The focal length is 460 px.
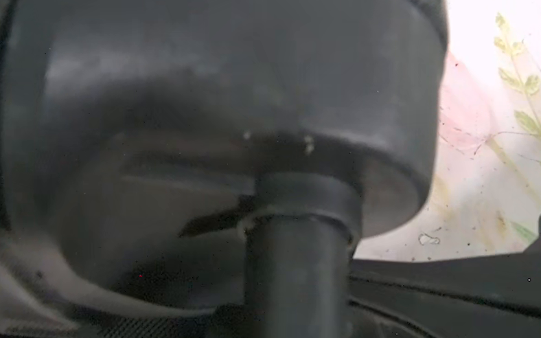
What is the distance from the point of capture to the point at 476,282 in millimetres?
148

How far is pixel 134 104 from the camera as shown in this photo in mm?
56

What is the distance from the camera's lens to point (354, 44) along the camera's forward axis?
0.198 feet

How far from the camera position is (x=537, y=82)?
1.469 ft

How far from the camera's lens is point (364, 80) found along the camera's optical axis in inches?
2.36

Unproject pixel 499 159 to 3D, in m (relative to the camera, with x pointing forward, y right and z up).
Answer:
(0.397, 0.202, 0.008)

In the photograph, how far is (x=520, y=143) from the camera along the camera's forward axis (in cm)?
41.1

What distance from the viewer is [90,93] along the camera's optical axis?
0.182 ft

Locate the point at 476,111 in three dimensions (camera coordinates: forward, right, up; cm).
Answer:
(41.0, 18.8, 4.9)

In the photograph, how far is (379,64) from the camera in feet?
0.199

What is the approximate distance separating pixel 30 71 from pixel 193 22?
1.9 centimetres

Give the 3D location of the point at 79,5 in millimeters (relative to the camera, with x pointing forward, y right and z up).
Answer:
(55, -22, 18)

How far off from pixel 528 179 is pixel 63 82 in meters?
0.427

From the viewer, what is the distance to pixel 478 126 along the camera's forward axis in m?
0.404
